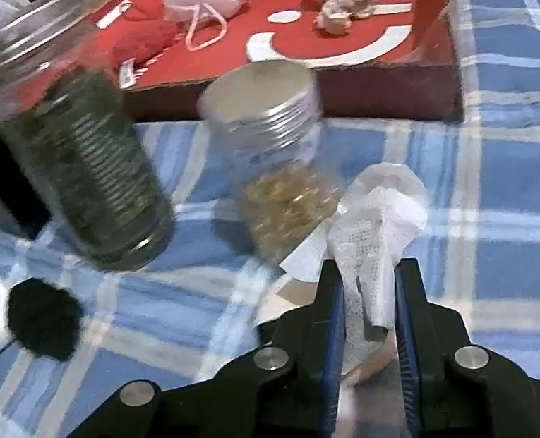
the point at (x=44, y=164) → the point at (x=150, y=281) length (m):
0.07
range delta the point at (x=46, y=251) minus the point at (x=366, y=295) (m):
0.12
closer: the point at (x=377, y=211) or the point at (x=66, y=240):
point at (x=377, y=211)
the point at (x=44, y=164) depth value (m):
0.17
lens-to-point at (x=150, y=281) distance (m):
0.20
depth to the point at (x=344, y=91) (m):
0.22
